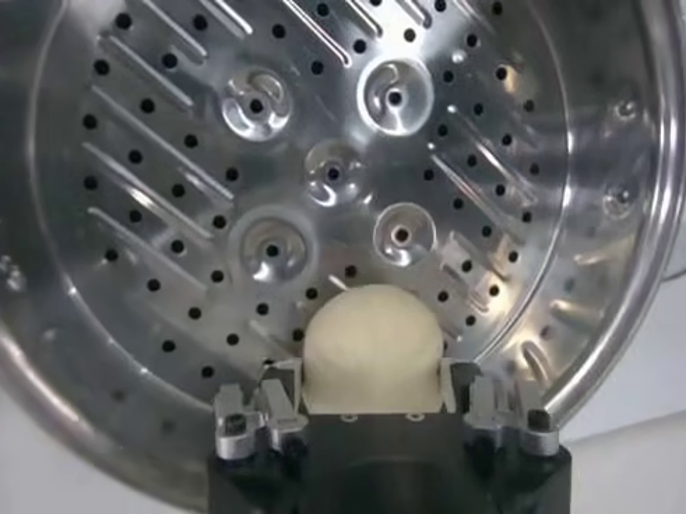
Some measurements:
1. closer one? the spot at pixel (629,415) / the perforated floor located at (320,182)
the perforated floor located at (320,182)
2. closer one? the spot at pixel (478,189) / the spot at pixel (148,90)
the spot at pixel (148,90)
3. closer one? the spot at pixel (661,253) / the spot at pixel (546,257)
the spot at pixel (661,253)
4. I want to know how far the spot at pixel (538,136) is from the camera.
25.6 centimeters
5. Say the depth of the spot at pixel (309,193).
25.9 centimeters
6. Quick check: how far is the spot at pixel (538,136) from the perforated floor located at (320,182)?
12.5 centimeters
